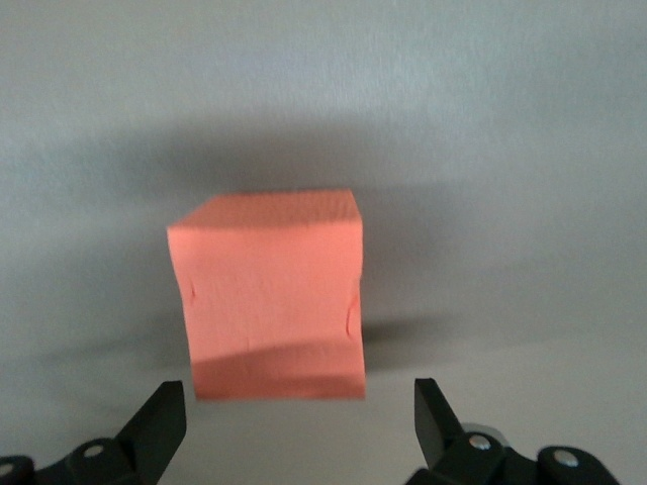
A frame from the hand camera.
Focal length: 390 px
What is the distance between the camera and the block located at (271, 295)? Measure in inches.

Approximately 5.0 inches

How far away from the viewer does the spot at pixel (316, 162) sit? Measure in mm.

Approximately 166 millimetres

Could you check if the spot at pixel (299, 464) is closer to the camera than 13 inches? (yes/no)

Yes

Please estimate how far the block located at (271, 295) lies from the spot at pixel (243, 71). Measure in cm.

Approximately 9.2 centimetres

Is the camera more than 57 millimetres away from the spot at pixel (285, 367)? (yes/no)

Yes

